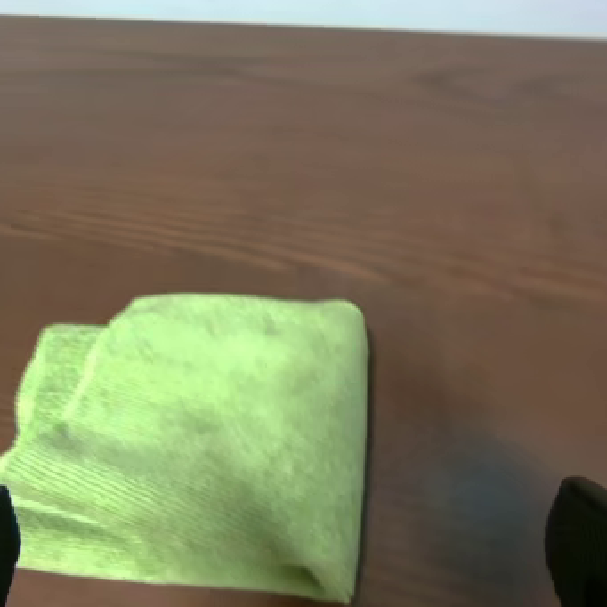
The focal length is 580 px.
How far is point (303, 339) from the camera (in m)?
0.27
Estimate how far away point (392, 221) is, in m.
0.38
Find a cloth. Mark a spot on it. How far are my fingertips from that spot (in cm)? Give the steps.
Where the fingertips would meet: pixel (266, 508), depth: about 9.5 cm
Cloth: pixel (182, 465), depth: about 22.5 cm
Forward = object depth - fingertip depth = 22.5 - 9.5 = 13.0 cm
Right of the fingertips: about -3.4 cm
Down from the fingertips: about 2.9 cm
Total distance = sqrt(forward^2 + right^2 + down^2) = sqrt(13.0^2 + (-3.4)^2 + 2.9^2) = 13.7 cm
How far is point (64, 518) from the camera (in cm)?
23.2
